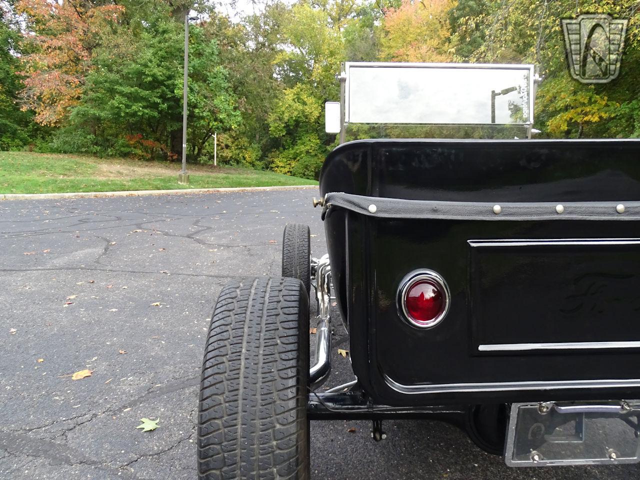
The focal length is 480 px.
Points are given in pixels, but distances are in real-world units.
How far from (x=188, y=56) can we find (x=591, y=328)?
23.6 meters

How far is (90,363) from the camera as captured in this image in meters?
3.07

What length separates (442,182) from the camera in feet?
3.94

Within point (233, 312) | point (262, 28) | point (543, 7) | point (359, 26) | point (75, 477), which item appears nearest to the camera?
point (233, 312)

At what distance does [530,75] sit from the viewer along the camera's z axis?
9.98 feet

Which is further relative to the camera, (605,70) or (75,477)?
(605,70)

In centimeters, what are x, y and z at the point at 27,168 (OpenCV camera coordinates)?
(-1048, -255, 1709)

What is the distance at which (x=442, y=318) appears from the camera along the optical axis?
3.88 feet

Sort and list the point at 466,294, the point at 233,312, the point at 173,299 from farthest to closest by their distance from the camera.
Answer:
the point at 173,299, the point at 233,312, the point at 466,294

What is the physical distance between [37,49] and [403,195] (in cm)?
3370

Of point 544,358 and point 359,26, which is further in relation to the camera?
point 359,26

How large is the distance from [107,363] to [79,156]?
22.2 metres

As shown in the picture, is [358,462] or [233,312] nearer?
[233,312]

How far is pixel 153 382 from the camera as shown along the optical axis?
9.27 feet

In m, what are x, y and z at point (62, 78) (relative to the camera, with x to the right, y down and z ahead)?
(-11.71, -7.32, 21.69)

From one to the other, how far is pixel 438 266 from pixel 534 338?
311 mm

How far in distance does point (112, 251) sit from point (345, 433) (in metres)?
5.07

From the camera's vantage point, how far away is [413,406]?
1319mm

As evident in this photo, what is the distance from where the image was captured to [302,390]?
1371 millimetres

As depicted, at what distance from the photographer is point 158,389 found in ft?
8.99

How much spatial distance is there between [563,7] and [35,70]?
2542cm

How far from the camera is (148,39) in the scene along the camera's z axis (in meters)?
21.5

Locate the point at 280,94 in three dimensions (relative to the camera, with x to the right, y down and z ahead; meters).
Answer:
(-2.26, -8.28, 27.14)
